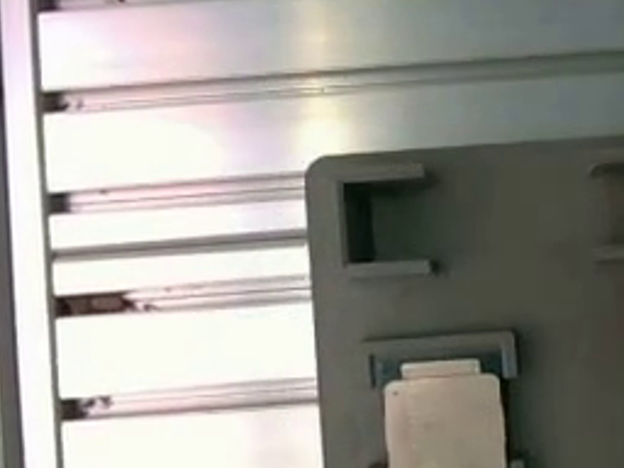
the cpu located at 444,430 observed depth	0.349 m
3D distance between the tray located at 574,303 and the cpu located at 444,430	0.068 m
measured depth of the tray located at 574,303	0.356 m
point 298,225 depth	0.382 m
point 162,293 depth (from camera)	0.392 m
point 186,62 range from camera	0.390 m
point 398,196 depth estimate	0.369 m
